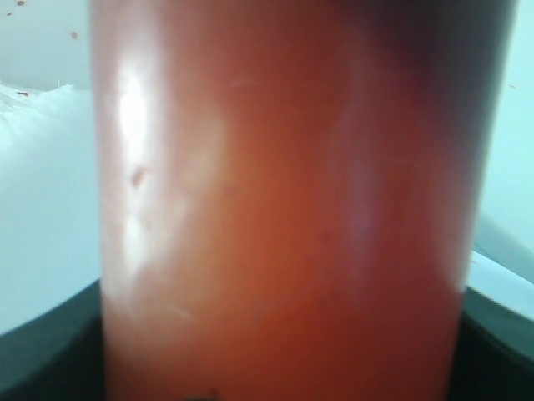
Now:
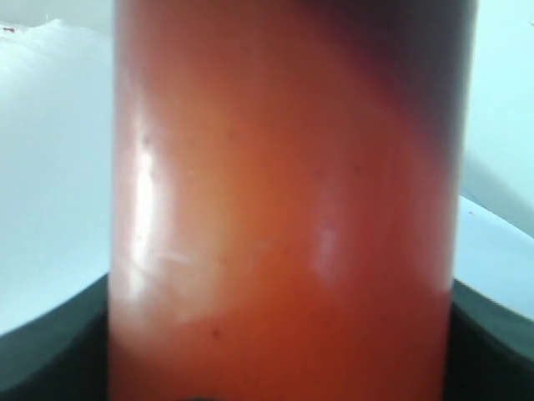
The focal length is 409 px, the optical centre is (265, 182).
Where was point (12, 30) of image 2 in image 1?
[26, 94]
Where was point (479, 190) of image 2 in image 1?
[479, 237]
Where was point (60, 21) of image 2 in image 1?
[71, 86]
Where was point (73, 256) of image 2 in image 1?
hidden
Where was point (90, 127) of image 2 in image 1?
[96, 184]
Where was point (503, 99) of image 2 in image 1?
[493, 154]
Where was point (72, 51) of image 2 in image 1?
[81, 113]
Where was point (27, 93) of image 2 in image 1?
[37, 153]
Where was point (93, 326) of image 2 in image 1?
on the gripper
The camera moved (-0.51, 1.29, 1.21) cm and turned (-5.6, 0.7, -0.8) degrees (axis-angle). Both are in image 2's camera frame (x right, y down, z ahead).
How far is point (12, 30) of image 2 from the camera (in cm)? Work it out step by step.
In image 1: (26, 94)
Lens distortion: small
With the camera's turn undone = (26, 94) rotated by (5.6, -0.7, 0.8) degrees = (14, 47)
Parallax in y = 47 - 30 = 17 px
Pixels from centre = 47 - 182 = -135 px
Depth = (focal length · move down - pixels from centre · move ahead) / parallax = (409 · 1.29 - (-135) · 1.21) / 17 = (527.61 - (-163.35)) / 17 = 690.96 / 17 = 40.6 cm
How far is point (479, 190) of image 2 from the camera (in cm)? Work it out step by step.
In image 1: (479, 237)
Lens distortion: small
With the camera's turn undone = (479, 237) rotated by (5.6, -0.7, 0.8) degrees = (470, 199)
Parallax in x = 470 - 479 = -9 px, too small to triangulate
Depth by eye ≈ 56.8 cm
